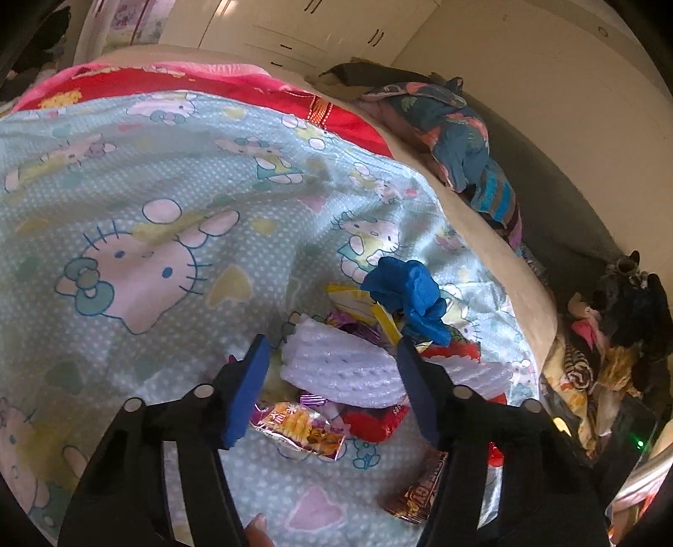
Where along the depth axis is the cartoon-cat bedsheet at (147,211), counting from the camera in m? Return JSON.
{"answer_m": 0.159}
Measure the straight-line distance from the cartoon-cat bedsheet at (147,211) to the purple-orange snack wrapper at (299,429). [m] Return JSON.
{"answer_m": 0.189}
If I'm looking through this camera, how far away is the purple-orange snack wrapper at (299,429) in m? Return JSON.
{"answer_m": 0.125}
